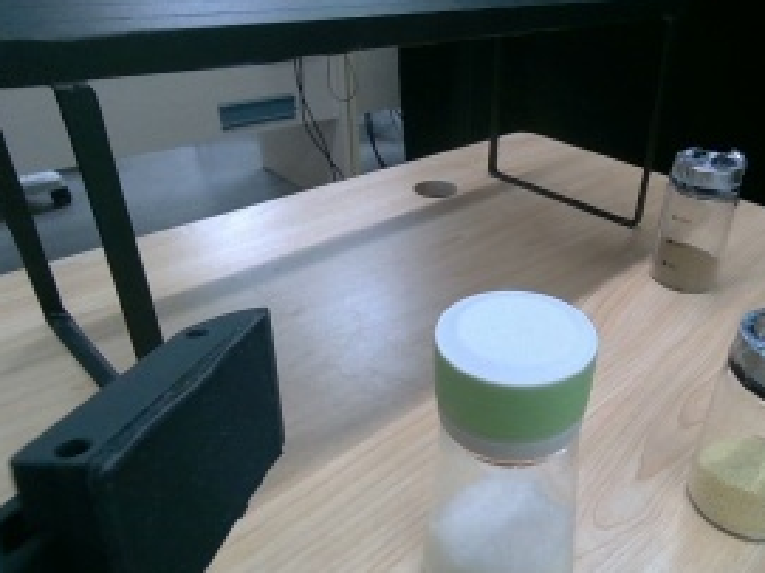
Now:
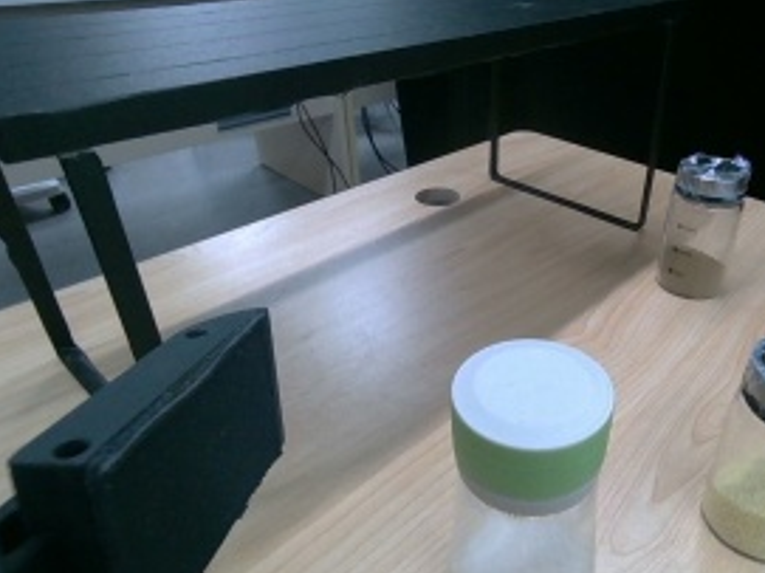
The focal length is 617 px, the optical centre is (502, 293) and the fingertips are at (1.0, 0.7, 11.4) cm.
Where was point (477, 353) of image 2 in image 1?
[462, 298]
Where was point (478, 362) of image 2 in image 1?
[463, 308]
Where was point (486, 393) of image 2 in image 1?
[471, 335]
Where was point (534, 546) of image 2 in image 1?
[514, 495]
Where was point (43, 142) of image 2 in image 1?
[39, 71]
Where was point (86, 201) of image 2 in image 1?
[80, 136]
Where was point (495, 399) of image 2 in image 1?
[479, 340]
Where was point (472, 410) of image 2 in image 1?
[456, 350]
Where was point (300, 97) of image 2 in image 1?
[297, 48]
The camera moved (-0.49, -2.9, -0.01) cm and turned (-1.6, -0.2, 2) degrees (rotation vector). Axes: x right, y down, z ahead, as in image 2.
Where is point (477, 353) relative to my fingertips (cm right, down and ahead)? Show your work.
Same point in image 1: (462, 298)
Lens distortion: small
With the camera's turn undone = (462, 298) rotated by (1.6, 0.2, -2) degrees = (464, 282)
Disparity in y = 282 - 353 = -71 px
Pixels from centre = 282 - 293 = -11 px
Depth = (focal length * move down - pixels from centre * move ahead) / disparity = (617 * (-2.9) - (-11) * (-0.01)) / (-71) = (-1789.3 - 0.11) / (-71) = -1789.41 / (-71) = 25.2 cm
Right of the camera = (x - centre x) * depth / focal length = (477 - 502) * 25.2 / 617 = -1.0 cm
Down from the camera = (y - centre y) * depth / focal length = (353 - 293) * 25.2 / 617 = 2.5 cm
Offset = (right, down, depth) - fingertips = (-1.0, 2.5, 25.2) - (1.0, 0.7, 11.4) = (-2.0, 1.8, 13.8) cm
Between the fingers? no
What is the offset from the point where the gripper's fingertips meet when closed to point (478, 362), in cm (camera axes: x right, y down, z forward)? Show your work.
Same point in image 1: (463, 308)
Lens distortion: small
With the camera's turn undone = (463, 308) rotated by (1.6, 0.2, -2) degrees = (465, 292)
Disparity in y = 292 - 362 = -70 px
Pixels from centre = 292 - 293 = -1 px
Depth = (focal length * move down - pixels from centre * move ahead) / disparity = (617 * (-2.9) - (-1) * (-0.01)) / (-70) = (-1789.3 - 0.01) / (-70) = -1789.31 / (-70) = 25.6 cm
Right of the camera = (x - centre x) * depth / focal length = (478 - 502) * 25.6 / 617 = -1.0 cm
Down from the camera = (y - centre y) * depth / focal length = (362 - 293) * 25.6 / 617 = 2.9 cm
Offset = (right, down, depth) - fingertips = (-1.0, 2.9, 25.6) - (1.0, 0.7, 11.4) = (-2.0, 2.2, 14.2) cm
Between the fingers? no
